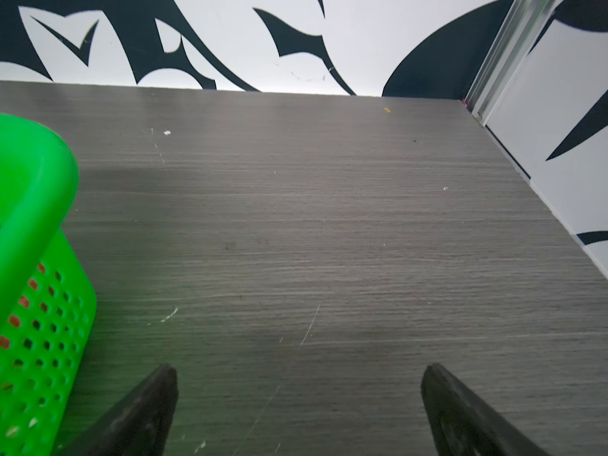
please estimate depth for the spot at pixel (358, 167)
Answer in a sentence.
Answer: In camera coordinates, the spot at pixel (358, 167) has a depth of 0.279 m.
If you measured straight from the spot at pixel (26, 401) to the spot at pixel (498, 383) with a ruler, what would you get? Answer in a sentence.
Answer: The straight-line distance between the spot at pixel (26, 401) and the spot at pixel (498, 383) is 0.243 m.
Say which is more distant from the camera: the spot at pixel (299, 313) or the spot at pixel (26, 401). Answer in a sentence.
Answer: For the spot at pixel (299, 313) versus the spot at pixel (26, 401), the deeper object is the spot at pixel (299, 313).
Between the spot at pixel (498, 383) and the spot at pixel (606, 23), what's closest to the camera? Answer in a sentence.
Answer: Depth-wise, of the spot at pixel (498, 383) and the spot at pixel (606, 23), the nearer is the spot at pixel (498, 383).
